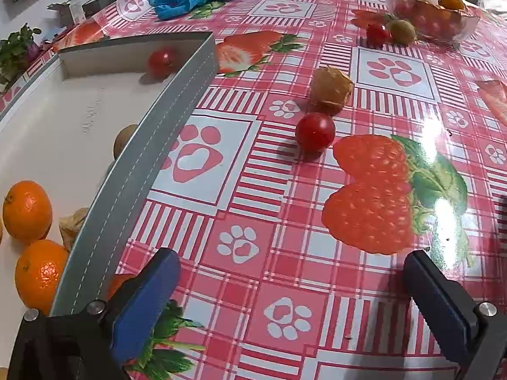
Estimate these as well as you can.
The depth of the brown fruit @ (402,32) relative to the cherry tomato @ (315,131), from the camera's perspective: farther.
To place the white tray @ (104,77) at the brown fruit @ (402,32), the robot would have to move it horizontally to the right in the image.
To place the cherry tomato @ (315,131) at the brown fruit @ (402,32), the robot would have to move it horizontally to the right in the image.
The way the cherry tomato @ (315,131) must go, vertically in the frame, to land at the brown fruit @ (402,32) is up.
